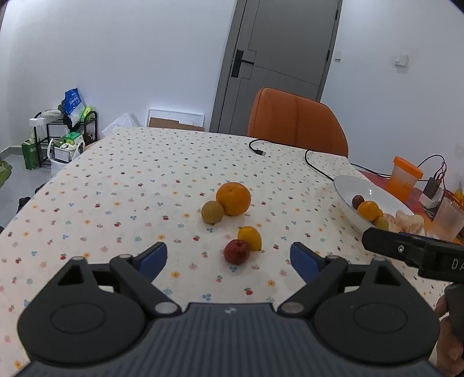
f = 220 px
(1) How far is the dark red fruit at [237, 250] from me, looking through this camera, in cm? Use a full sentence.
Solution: The dark red fruit at [237, 250] lies at roughly 19.4 centimetres from the camera.
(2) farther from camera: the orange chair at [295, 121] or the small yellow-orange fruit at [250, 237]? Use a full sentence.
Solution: For the orange chair at [295, 121] versus the small yellow-orange fruit at [250, 237], the deeper object is the orange chair.
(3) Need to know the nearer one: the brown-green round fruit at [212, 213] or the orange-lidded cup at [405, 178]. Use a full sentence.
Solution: For the brown-green round fruit at [212, 213] versus the orange-lidded cup at [405, 178], closer to the camera is the brown-green round fruit.
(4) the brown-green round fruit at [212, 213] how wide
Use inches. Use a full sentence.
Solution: The width across the brown-green round fruit at [212, 213] works out to 1.0 inches.
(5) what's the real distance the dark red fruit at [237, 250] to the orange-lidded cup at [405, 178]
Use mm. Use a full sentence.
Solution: The distance of the dark red fruit at [237, 250] from the orange-lidded cup at [405, 178] is about 522 millimetres.
